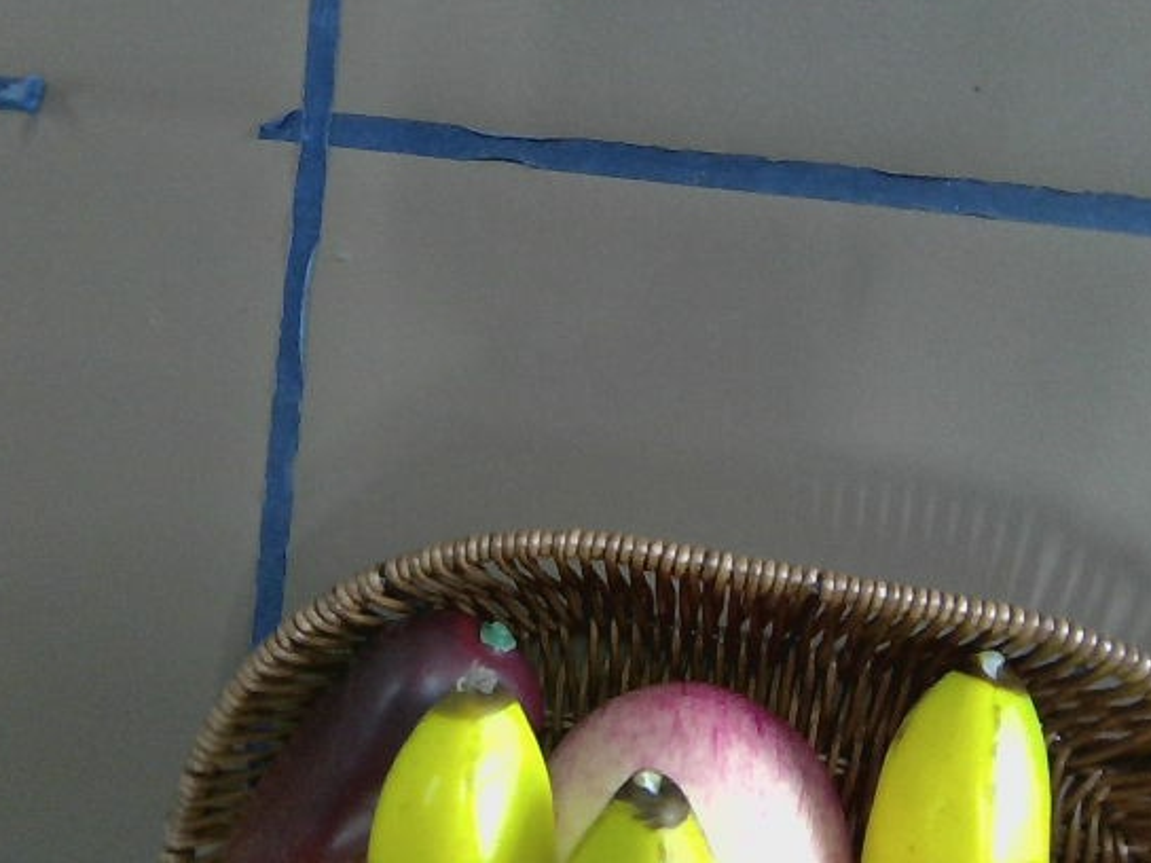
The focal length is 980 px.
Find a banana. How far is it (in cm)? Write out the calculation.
Position in the image: (963, 787)
Opposite edges: (885, 757), (1046, 757)
Span in pixels = 1046 - 885 = 161 px
Real span ~ 3.5 cm
Distance = focal length * real span / span in pixels = 980 * 3.5 / 161 = 21.3 cm
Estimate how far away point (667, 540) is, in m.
0.28
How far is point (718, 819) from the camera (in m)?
0.22
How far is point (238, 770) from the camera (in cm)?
26.8
